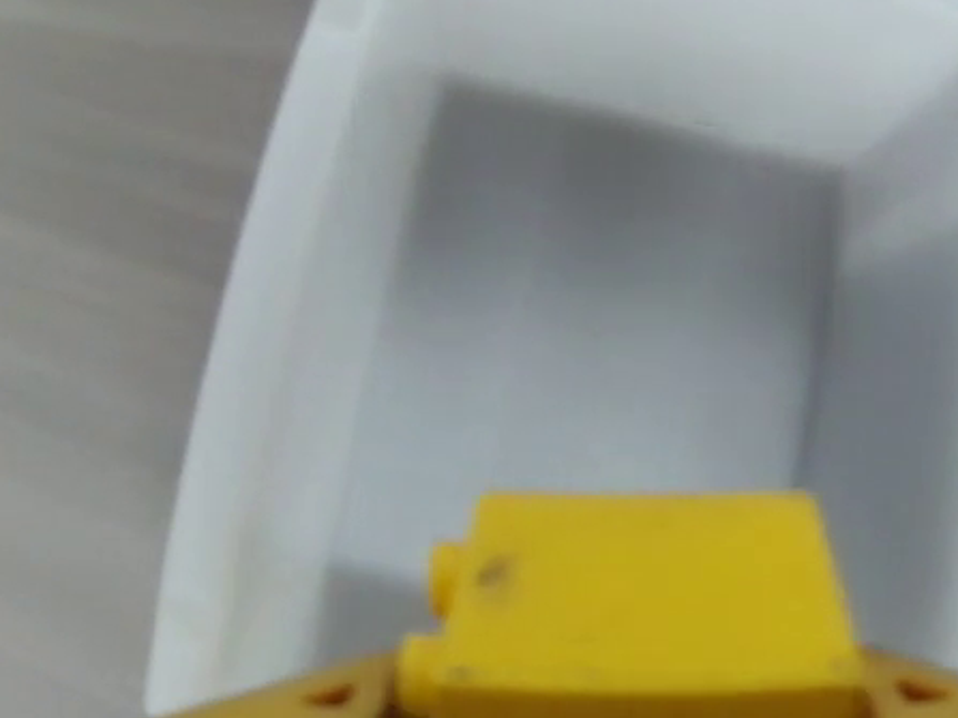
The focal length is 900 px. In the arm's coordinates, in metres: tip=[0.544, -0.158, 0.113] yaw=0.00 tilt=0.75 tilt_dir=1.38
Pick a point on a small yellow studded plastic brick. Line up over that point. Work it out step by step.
Small yellow studded plastic brick: pixel (639, 676)
Spot straight below the gripper: (629, 698)
Error right in the picture ≈ -0.003 m
Error up in the picture ≈ 0.007 m
Picture right, in the arm's axes = (cos(yaw), sin(yaw)) = (cos(0.00), sin(0.00)) = (1.000, 0.000)
Picture up, in the arm's axes = (-sin(yaw), cos(yaw)) = (0.000, 1.000)
Move = error right × picture right + error up × picture up = -0.003 × (1.000, 0.000) + 0.007 × (0.000, 1.000) = (-0.003, 0.007) m
New position = tip + move = (0.544, -0.158) + (-0.003, 0.007) = (0.541, -0.151) m
Length of the move = √((-0.003)² + 0.007²) = 0.008 m
Lined up before moving (within 0.02 m)? 0.008 < 0.02, so yes
